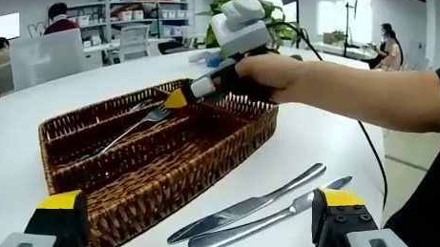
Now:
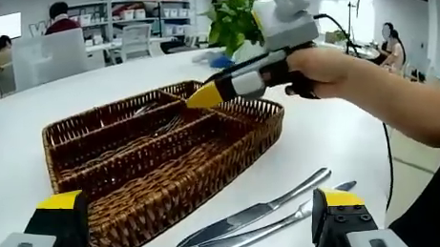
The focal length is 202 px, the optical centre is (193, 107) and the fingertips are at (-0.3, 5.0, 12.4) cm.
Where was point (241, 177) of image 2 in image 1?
[235, 172]
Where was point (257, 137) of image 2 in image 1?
[250, 132]
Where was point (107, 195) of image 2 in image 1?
[100, 188]
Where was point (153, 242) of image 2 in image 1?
[144, 235]
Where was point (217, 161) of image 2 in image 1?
[209, 154]
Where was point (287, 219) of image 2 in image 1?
[281, 213]
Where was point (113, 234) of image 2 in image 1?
[103, 224]
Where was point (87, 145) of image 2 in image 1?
[82, 140]
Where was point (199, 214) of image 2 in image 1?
[192, 207]
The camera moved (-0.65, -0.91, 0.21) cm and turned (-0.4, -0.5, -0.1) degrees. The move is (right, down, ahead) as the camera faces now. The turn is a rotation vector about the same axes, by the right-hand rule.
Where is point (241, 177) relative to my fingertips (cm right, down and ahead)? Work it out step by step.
In image 1: (235, 172)
Lens distortion: small
Without the rotation = (235, 172) rotated by (0.4, 0.5, 0.1) degrees = (237, 171)
Parallax in y = 171 − 177 = -6 px, too small to triangulate
Estimated depth ≈ 24.7 cm
Right of the camera ≈ 6.4 cm
Down from the camera ≈ 9.1 cm
From the fingertips = (right, down, depth) − fingertips = (6.4, 9.1, 24.7) − (-0.3, 5.0, 12.4) = (6.7, 4.1, 12.3) cm
Between the fingers? no
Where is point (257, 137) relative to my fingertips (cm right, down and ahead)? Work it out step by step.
In image 1: (250, 132)
Lens distortion: small
Without the rotation = (250, 132) rotated by (0.4, 0.5, 0.1) degrees = (252, 131)
Parallax in y = 131 − 137 = -6 px, too small to triangulate
Estimated depth ≈ 25.8 cm
Right of the camera ≈ 8.5 cm
Down from the camera ≈ 4.0 cm
From the fingertips = (right, down, depth) − fingertips = (8.5, 4.0, 25.8) − (-0.3, 5.0, 12.4) = (8.8, -1.0, 13.4) cm
Between the fingers? no
